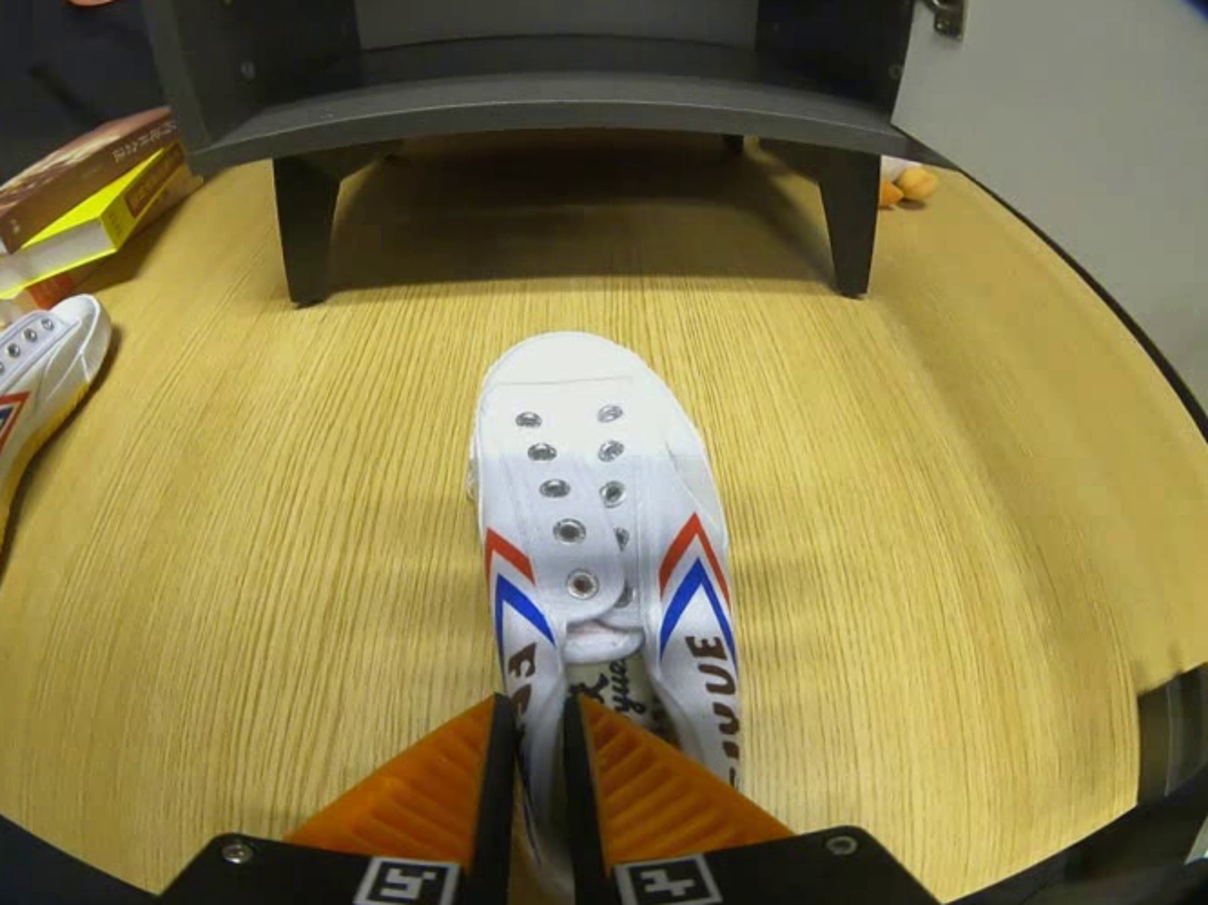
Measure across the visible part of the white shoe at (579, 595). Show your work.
Physical span: about 6.2 cm
Edges: (492, 608), (729, 575)
Span in the image = sqrt((729 - 492)^2 + (608 - 575)^2) = 239 px
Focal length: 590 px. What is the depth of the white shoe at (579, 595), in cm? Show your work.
Distance from the camera = focal length * physical span / span in the image = 590 * 6.2 / 239 = 15.3 cm
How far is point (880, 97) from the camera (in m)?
0.218
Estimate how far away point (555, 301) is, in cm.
29.2
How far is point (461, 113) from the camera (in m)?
0.200
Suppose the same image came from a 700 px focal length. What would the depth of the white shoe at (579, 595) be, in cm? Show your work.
Distance from the camera = focal length * physical span / span in the image = 700 * 6.2 / 239 = 18.2 cm
